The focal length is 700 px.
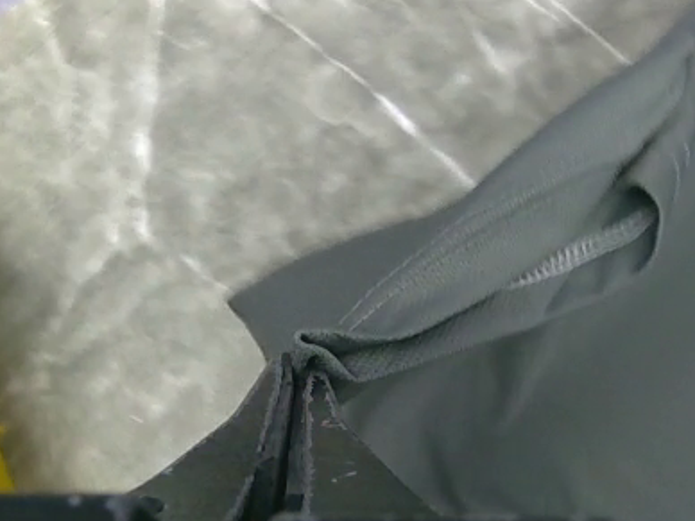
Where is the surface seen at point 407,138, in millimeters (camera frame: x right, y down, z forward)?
(31, -62, 367)

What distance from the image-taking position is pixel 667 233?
347 millimetres

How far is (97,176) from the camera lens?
1.192 ft

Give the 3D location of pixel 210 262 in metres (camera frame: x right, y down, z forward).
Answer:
(-0.069, 0.001, 0.351)

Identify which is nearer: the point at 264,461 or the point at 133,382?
the point at 264,461

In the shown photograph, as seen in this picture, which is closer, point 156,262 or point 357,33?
point 156,262

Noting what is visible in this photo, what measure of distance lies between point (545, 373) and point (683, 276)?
84mm

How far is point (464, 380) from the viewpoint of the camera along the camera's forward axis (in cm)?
33.0

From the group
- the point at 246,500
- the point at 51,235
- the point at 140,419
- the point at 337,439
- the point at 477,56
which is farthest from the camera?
the point at 477,56

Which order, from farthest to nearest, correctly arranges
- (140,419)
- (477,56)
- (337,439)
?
(477,56), (140,419), (337,439)

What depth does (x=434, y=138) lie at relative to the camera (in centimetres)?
36.7

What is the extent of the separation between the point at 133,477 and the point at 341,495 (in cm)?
27.5

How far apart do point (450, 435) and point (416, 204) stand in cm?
11.5

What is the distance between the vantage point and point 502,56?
0.379 meters

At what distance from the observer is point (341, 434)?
0.101m

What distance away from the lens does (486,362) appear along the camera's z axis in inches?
13.08

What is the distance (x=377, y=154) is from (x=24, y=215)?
7.27 inches

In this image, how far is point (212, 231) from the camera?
35.5 centimetres

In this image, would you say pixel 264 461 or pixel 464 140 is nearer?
pixel 264 461

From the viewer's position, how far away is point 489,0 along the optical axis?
0.387 meters

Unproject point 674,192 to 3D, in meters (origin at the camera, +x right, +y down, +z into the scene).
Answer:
(0.156, -0.032, 0.340)

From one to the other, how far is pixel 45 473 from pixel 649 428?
286mm

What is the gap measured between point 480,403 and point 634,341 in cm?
8.0
